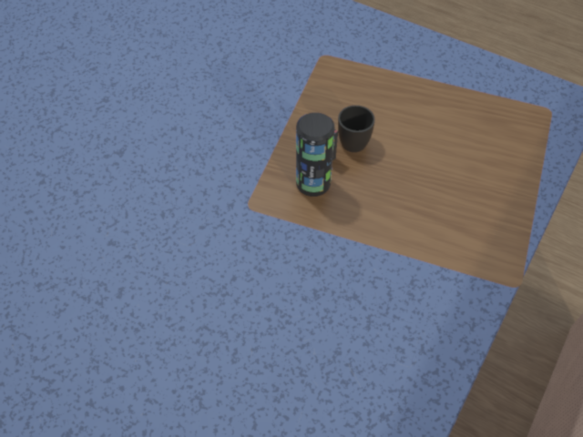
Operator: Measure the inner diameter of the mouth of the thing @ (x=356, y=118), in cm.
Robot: 5.1
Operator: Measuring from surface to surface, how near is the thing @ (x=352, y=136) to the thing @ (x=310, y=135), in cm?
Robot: 5.2
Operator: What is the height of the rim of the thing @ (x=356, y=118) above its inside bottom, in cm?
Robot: 5.3
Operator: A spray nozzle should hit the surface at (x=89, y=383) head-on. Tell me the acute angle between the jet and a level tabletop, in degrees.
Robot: 90
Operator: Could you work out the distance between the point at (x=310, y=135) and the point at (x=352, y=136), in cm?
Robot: 13.4
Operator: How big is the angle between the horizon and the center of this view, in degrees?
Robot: 56
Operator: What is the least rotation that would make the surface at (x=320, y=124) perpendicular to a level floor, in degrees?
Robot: 90
